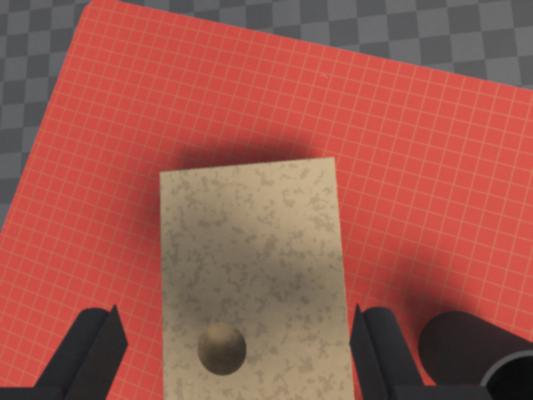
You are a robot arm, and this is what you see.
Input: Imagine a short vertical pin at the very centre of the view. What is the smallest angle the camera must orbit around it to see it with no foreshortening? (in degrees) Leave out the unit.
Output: 80
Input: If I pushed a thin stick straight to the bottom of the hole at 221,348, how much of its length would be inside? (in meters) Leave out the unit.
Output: 0.012
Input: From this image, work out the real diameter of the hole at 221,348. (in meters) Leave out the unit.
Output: 0.022
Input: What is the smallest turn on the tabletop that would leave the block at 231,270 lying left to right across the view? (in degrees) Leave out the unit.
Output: 87
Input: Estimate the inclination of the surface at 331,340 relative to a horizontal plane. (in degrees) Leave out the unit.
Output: 0
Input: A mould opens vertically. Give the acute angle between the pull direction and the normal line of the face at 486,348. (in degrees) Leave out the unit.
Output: 90
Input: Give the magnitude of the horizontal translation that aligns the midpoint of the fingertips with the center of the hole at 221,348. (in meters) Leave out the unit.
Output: 0.023
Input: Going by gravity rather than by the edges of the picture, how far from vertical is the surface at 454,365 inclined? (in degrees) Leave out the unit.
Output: 0
